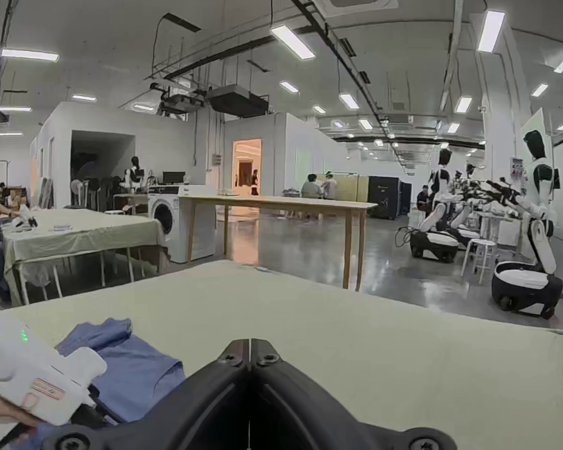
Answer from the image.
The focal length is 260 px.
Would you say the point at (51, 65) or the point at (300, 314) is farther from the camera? point at (51, 65)
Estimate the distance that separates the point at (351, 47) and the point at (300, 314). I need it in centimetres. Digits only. 790.2
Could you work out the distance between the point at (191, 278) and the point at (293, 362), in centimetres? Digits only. 63.0
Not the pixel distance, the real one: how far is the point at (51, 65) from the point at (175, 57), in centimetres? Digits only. 412.2
